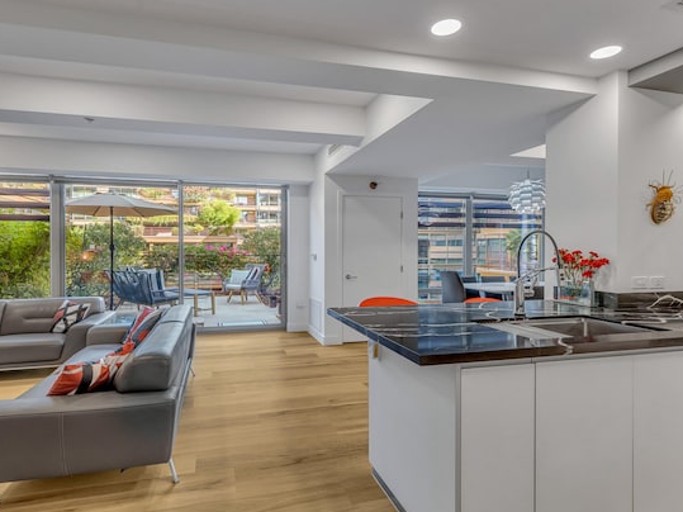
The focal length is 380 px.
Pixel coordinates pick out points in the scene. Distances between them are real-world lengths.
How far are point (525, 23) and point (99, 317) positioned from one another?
14.9 feet

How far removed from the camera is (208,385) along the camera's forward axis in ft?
11.8

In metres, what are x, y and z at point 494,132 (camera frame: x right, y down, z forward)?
(1.35, -1.10, 3.49)

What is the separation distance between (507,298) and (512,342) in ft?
15.3

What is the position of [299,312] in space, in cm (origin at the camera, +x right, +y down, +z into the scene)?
(-68, 90, 608)

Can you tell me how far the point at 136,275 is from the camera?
537cm

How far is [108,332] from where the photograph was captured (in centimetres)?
361

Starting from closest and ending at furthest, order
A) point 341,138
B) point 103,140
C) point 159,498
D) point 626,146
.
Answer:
point 159,498, point 626,146, point 341,138, point 103,140

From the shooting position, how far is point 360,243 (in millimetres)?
5399

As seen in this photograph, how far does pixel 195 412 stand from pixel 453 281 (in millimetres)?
3732

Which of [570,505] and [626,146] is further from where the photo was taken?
[626,146]

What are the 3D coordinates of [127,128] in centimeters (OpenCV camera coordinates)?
(-194, -115, 333)

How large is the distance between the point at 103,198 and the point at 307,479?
4.14 metres

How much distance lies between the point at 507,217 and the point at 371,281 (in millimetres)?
3532

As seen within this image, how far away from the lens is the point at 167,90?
3.20m

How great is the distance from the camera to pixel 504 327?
2.10 metres

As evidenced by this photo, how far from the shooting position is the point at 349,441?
263 centimetres

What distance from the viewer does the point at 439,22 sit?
2034 millimetres

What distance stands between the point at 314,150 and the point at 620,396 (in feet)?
14.9

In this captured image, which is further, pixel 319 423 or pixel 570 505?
pixel 319 423

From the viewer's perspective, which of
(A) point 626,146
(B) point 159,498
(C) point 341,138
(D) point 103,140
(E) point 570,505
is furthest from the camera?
(D) point 103,140

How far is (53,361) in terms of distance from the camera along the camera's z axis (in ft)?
11.9

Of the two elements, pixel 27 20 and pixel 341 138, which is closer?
pixel 27 20
